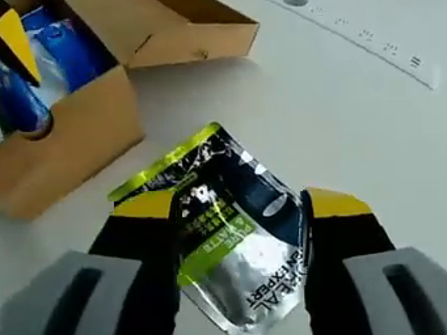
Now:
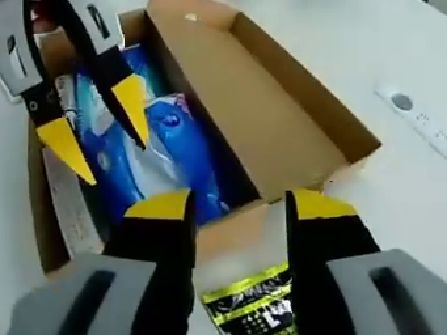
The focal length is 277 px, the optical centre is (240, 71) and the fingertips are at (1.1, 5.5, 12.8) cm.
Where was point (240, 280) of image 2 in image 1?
[143, 173]
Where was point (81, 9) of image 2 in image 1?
out of view
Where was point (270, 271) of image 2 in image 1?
[170, 156]
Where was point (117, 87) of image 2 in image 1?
out of view
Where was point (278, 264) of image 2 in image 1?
[177, 148]
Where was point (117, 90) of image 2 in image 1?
out of view
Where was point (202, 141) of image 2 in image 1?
[81, 45]
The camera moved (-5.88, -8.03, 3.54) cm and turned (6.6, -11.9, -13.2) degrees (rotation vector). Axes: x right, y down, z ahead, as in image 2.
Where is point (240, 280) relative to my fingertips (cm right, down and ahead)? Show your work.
In image 1: (143, 173)
Lens distortion: too large to triangulate
Estimated depth ≈ 18.2 cm
Right of the camera ≈ 0.0 cm
Down from the camera ≈ 17.5 cm
From the fingertips = (right, down, depth) - fingertips = (0.0, 17.5, 18.2) - (1.1, 5.5, 12.8) = (-1.1, 12.0, 5.4) cm
Would the fingertips close on that exact spot? no
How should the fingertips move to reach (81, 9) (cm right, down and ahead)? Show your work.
In image 1: out of view, so can't triangulate
Estimated depth ≈ 15.1 cm
Right of the camera ≈ -10.0 cm
Down from the camera ≈ -3.9 cm
From the fingertips = (right, down, depth) - fingertips = (-10.0, -3.9, 15.1) - (1.1, 5.5, 12.8) = (-11.1, -9.4, 2.3) cm
Would the fingertips close on that exact spot? no
